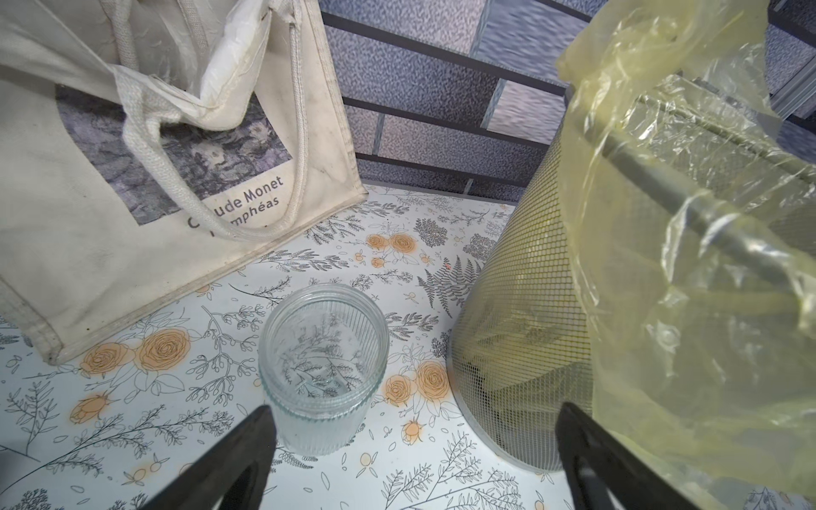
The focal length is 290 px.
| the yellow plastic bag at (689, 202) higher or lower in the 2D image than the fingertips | higher |
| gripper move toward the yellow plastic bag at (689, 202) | 10.2 cm to the right; 5.6 cm up; 3.9 cm forward |
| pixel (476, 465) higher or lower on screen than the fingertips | lower |
